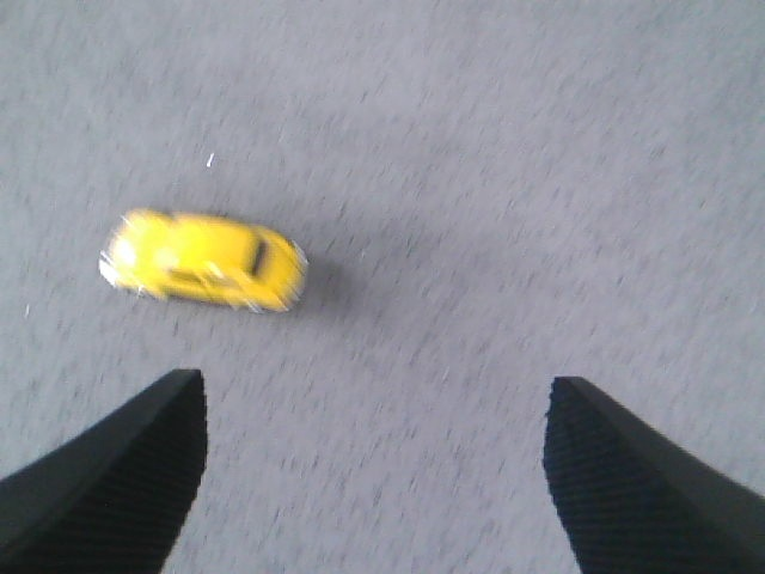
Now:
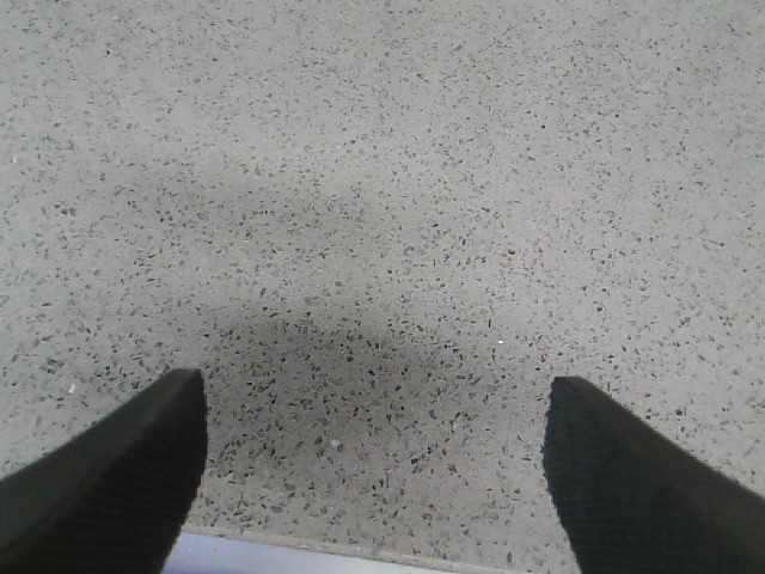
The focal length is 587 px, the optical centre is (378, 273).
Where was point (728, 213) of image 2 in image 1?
hidden
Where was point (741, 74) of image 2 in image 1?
[742, 400]
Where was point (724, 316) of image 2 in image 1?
out of view
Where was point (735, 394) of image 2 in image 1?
out of view
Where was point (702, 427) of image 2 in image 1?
out of view
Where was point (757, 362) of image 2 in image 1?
out of view
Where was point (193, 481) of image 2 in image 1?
on the gripper
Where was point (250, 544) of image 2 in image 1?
out of view
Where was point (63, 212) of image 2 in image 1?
hidden
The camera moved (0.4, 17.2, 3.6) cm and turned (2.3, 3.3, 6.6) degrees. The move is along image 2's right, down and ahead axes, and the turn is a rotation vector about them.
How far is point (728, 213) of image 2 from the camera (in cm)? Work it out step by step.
Same point in image 1: hidden, so can't triangulate
Depth ≈ 28.4 cm
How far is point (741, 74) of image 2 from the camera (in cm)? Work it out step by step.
Same point in image 1: (742, 400)
Lens distortion: small
Without the rotation = (742, 400) rotated by (-2.3, -3.3, -6.6) degrees = (712, 380)
Parallax in y = 380 − 74 = 306 px
Pixels from centre = 380 − 273 = 107 px
Depth = (focal length × move down − pixels from centre × move ahead) / parallax = (587 × 17.2 − 107 × 3.6) / 306 = (10096.4 − 385.2) / 306 = 9711.2 / 306 = 31.7 cm
